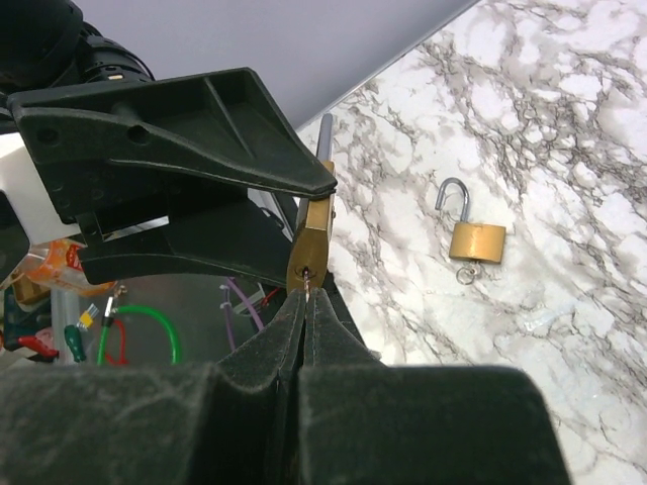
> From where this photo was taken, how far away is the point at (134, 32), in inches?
~22.6 in
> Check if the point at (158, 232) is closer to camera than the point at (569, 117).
Yes
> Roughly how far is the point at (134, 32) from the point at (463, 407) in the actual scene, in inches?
~27.4 in
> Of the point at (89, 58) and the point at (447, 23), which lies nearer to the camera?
The point at (89, 58)
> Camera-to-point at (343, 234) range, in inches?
~25.3 in
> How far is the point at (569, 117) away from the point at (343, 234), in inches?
~14.4 in
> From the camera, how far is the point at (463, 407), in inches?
~1.3 in
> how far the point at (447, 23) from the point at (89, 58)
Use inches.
~26.4 in
